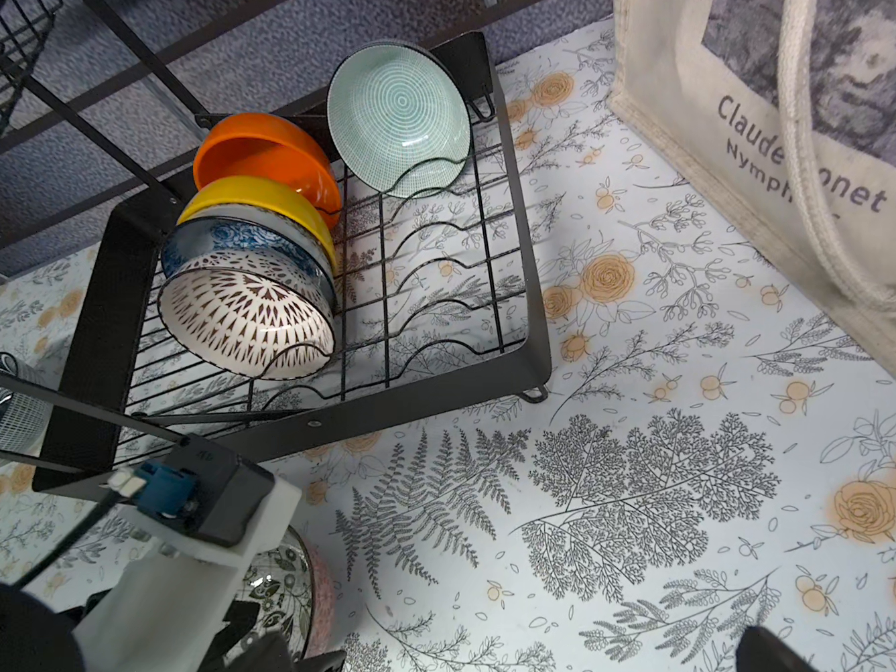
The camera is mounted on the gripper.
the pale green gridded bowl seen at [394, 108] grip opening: 109 millimeters
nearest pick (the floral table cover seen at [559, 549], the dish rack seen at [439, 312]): the floral table cover
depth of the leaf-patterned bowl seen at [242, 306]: 364 millimeters
